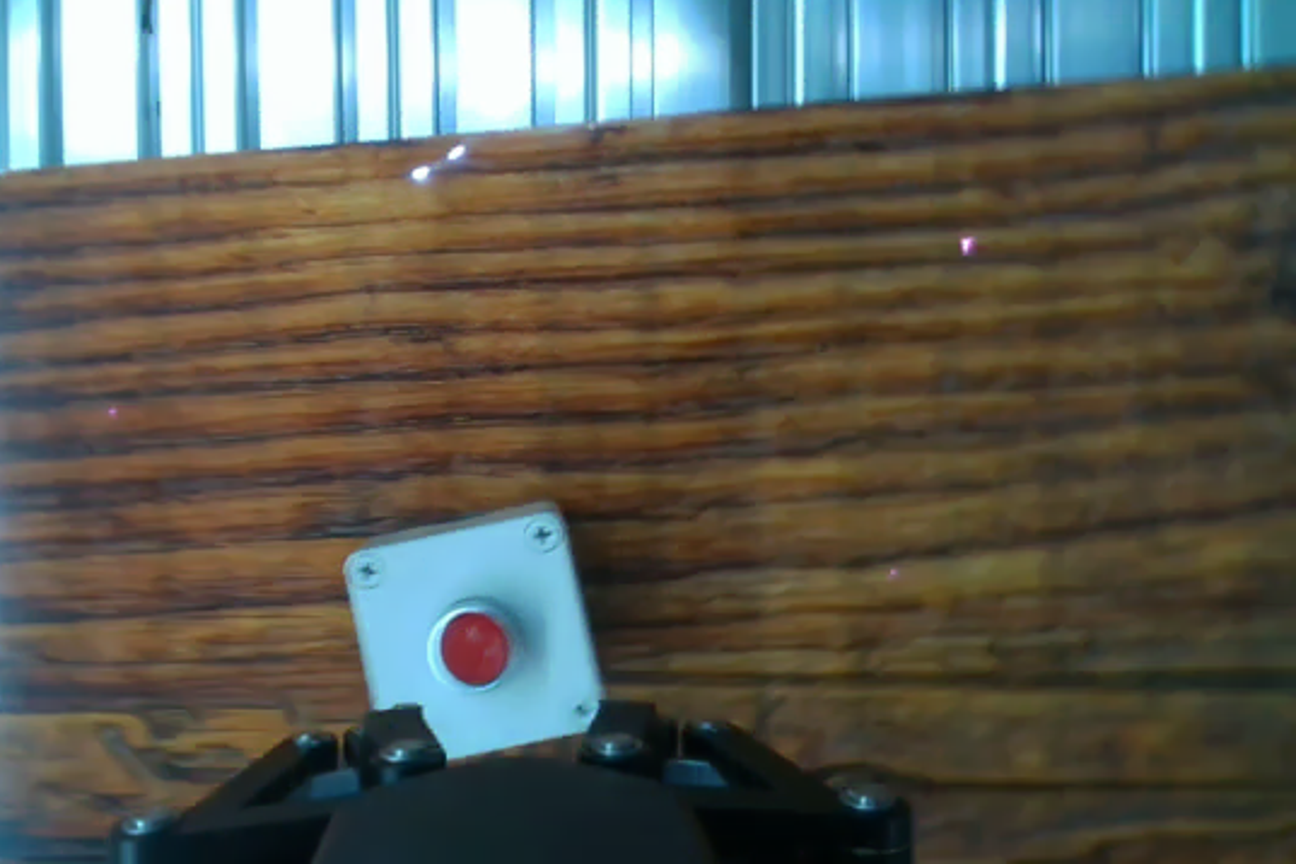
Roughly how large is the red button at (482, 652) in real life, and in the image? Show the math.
Actual size ≈ 2.2 cm
Edges: (443, 633), (505, 664)
Apparent size = √((505 − 443)² + (664 − 633)²) = 69 px
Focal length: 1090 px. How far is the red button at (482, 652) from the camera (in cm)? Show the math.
Depth = focal length × actual size / apparent size = 1090 × 2.2 / 69 = 34.8 cm
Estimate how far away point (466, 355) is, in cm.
42.8
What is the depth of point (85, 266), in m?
0.430
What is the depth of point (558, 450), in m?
0.428
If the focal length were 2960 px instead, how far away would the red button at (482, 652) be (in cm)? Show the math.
Depth = focal length × actual size / apparent size = 2960 × 2.2 / 69 = 94.4 cm
